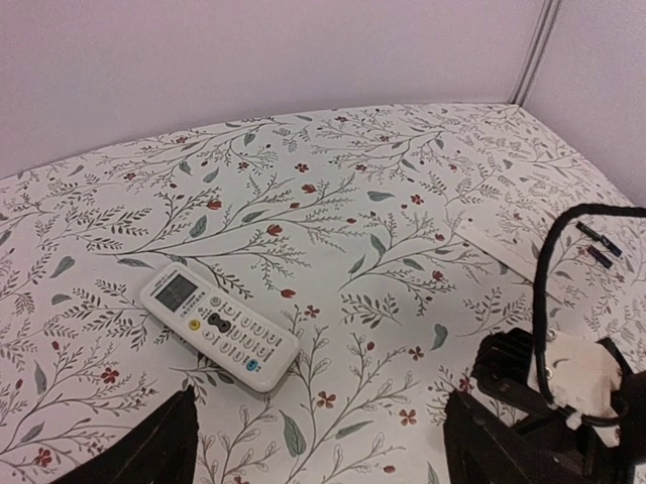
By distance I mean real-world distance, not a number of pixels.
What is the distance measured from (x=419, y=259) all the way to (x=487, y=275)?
7.6 cm

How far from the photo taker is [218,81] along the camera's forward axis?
43.2cm

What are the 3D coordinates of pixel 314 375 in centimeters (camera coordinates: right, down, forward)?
(-0.4, 10.3, 24.2)

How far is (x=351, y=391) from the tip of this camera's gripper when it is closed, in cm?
15.7

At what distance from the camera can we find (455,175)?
0.44 m

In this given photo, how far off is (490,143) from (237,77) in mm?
416

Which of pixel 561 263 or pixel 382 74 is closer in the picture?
pixel 561 263

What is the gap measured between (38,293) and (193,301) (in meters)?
0.17

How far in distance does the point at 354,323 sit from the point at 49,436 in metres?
0.27

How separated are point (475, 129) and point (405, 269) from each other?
14.78 inches

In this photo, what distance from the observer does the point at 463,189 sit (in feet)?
1.38

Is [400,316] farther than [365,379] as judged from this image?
Yes

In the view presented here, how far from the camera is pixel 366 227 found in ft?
1.15

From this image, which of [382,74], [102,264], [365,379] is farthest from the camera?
[382,74]

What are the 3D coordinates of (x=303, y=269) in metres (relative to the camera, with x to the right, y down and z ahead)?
(-0.015, 0.029, 0.307)

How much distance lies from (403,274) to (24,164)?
20.58 inches

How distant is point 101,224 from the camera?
1.042 ft

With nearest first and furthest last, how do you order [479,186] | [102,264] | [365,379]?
1. [365,379]
2. [102,264]
3. [479,186]

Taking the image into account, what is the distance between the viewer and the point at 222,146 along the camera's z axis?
0.43 meters

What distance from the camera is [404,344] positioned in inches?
10.50

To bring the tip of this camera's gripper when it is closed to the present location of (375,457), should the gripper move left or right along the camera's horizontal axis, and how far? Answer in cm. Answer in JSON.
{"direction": "right", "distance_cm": 3.8}

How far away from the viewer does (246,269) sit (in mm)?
301

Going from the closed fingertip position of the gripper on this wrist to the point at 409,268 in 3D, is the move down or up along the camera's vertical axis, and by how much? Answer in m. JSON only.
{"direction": "up", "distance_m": 0.022}

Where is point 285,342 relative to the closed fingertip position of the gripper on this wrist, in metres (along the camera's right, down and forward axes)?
(-0.025, 0.023, 0.142)

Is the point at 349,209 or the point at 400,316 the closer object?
the point at 400,316

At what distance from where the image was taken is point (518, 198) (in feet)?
1.39

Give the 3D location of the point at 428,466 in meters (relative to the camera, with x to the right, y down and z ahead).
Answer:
(0.077, 0.163, 0.199)
